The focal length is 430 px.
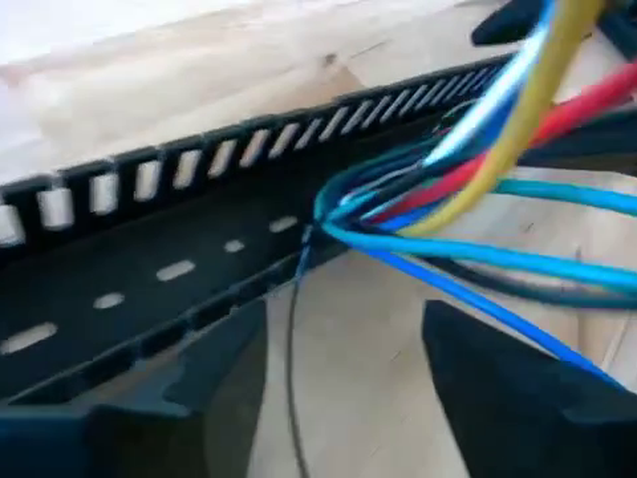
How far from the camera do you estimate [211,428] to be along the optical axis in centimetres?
6.1

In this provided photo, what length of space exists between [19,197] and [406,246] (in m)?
0.114

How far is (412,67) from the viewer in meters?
0.287

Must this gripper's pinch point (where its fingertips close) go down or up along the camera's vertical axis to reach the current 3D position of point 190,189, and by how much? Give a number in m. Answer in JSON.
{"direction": "up", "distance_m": 0.040}

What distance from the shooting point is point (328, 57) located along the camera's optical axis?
25.7 centimetres

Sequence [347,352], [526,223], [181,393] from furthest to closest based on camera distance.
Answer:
1. [526,223]
2. [347,352]
3. [181,393]

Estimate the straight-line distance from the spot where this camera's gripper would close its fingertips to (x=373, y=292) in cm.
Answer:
10.8

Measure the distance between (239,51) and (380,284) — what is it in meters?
0.147

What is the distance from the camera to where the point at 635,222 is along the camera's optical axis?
33.0 centimetres

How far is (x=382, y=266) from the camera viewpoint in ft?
0.733

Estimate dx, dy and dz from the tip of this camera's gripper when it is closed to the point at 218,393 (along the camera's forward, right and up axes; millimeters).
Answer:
(-46, -23, -3)

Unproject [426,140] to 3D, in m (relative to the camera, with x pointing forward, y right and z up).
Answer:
(0.257, 0.064, 0.059)

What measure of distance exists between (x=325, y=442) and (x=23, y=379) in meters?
0.115

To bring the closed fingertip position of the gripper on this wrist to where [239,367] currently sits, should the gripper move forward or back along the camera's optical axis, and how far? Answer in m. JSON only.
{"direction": "back", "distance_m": 0.036}

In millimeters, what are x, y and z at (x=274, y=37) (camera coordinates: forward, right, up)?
(248, -26, 116)

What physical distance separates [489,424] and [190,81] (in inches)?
7.97

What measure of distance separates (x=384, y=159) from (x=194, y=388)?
194 millimetres

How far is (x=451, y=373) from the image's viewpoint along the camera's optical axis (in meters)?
0.089

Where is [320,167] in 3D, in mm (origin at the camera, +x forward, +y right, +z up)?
(218, 1, 36)

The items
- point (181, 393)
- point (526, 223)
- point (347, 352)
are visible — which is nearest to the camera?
point (181, 393)

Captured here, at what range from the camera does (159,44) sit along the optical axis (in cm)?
21.6

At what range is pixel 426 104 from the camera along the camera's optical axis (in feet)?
0.809

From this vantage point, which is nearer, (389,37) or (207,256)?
(207,256)

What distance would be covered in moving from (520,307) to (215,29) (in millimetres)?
229

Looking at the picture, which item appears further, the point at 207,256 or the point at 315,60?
the point at 315,60

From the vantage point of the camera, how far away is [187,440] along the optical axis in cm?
5.2

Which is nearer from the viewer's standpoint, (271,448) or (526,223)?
(271,448)
